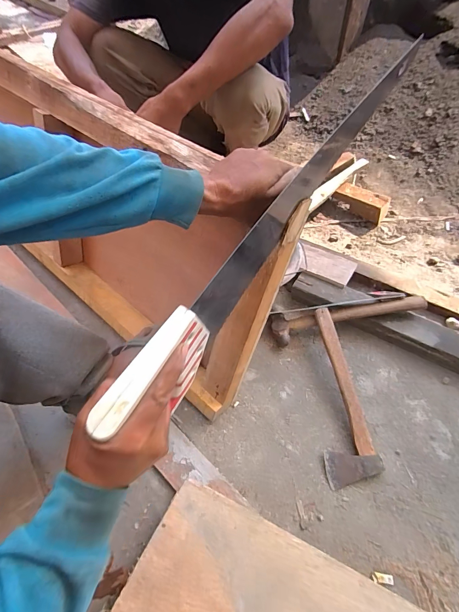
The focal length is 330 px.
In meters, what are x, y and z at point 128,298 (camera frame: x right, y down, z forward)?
(-0.232, -0.017, 0.749)

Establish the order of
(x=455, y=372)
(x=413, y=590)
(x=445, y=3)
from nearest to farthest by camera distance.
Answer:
(x=413, y=590) < (x=455, y=372) < (x=445, y=3)

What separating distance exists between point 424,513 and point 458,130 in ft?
3.734

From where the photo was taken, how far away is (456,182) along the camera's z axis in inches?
40.43

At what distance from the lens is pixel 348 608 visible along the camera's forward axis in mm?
410

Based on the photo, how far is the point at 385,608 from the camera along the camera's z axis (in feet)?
1.358

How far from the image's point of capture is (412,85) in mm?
1122

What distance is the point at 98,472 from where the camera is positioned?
0.269 meters

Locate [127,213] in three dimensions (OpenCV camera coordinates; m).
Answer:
(-0.099, -0.090, 0.315)

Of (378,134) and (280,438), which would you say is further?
(378,134)

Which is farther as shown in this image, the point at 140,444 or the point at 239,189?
the point at 239,189

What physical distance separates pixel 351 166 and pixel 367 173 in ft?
0.413

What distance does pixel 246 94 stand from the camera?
694mm

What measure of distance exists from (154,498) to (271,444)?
22.2cm

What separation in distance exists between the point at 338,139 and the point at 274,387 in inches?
18.78

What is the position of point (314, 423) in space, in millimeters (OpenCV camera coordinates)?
(164, 228, 630)

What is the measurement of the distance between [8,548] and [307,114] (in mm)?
1403

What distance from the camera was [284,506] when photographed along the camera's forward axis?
0.542 metres

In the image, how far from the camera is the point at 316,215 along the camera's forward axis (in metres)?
1.034

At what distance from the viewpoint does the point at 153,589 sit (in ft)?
1.331

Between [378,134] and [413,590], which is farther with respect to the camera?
[378,134]

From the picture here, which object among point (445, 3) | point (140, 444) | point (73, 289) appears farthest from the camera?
point (445, 3)

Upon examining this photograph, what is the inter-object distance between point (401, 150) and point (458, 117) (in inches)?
7.76
